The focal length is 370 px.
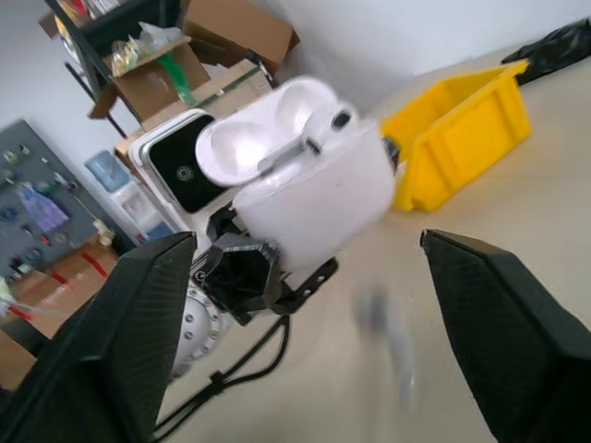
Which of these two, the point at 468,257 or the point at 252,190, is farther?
the point at 252,190

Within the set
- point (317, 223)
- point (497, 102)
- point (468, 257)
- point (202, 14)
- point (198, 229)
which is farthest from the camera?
point (202, 14)

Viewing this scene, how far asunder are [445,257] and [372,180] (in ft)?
0.118

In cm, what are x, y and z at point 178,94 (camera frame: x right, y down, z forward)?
(-26.5, -30.1, 84.6)

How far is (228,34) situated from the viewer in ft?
2.765

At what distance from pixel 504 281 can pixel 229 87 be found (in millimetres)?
879

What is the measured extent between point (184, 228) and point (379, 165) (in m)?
0.113

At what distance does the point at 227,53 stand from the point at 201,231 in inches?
32.34

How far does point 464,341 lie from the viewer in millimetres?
79

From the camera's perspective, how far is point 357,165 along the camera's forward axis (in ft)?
0.366

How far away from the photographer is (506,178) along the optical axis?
0.363 meters

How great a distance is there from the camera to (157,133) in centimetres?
17.9

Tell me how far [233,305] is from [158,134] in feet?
0.298

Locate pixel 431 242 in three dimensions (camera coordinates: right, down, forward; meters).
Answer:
(0.038, 0.005, 0.098)

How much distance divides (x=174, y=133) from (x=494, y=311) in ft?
0.503

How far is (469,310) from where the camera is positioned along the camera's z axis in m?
0.077

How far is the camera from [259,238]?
0.462 ft

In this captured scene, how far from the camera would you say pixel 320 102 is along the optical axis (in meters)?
0.119

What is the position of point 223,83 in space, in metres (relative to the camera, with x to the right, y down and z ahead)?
(-0.160, -0.330, 0.854)

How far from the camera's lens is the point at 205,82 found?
0.856 meters

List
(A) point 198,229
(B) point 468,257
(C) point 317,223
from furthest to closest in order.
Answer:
(A) point 198,229
(C) point 317,223
(B) point 468,257

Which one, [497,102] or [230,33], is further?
[230,33]

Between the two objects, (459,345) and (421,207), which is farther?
(421,207)
